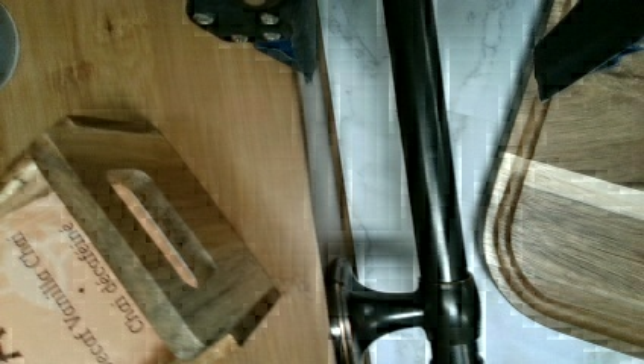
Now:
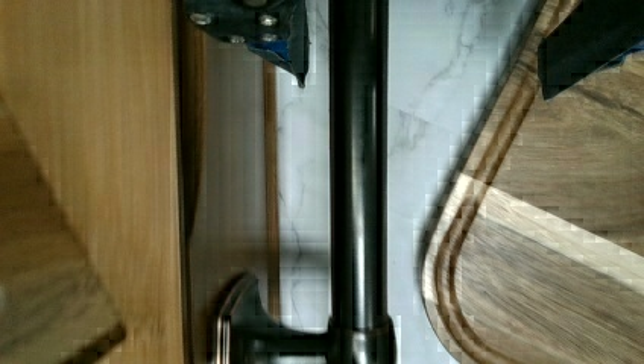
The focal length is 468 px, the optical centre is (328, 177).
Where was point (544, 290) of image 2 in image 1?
[591, 242]
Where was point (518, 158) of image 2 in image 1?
[551, 132]
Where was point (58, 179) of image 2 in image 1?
[215, 184]
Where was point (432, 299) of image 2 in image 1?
[494, 264]
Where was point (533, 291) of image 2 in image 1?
[582, 244]
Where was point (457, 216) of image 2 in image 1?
[507, 190]
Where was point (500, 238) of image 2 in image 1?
[546, 203]
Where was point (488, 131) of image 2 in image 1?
[523, 113]
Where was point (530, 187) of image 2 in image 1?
[565, 155]
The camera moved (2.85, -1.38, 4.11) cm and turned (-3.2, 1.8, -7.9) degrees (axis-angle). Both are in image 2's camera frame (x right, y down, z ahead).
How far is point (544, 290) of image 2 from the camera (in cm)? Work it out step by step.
Same point in image 1: (591, 242)
Lens distortion: small
Corrected for the turn = (591, 242) rotated by (3.2, -1.8, 7.9) degrees = (561, 248)
Parallax in y = 248 - 290 = -42 px
Pixels from centre = 248 - 177 = 71 px
Depth = (focal length * move down - pixels from centre * move ahead) / parallax = (468 * (-1.38) - 71 * 4.11) / (-42) = (-645.84 - 291.81) / (-42) = -937.65 / (-42) = 22.3 cm
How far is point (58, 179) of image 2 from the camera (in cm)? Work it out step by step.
Same point in image 1: (215, 184)
Lens distortion: small
Corrected for the turn = (215, 184) rotated by (3.2, -1.8, 7.9) degrees = (201, 141)
Parallax in x = 201 - 58 = 143 px
Pixels from centre = 201 - 328 = -127 px
Depth = (focal length * move right - pixels from centre * move ahead) / parallax = (468 * 2.85 - (-127) * 4.11) / 143 = (1333.8 - (-521.97)) / 143 = 1855.77 / 143 = 13.0 cm
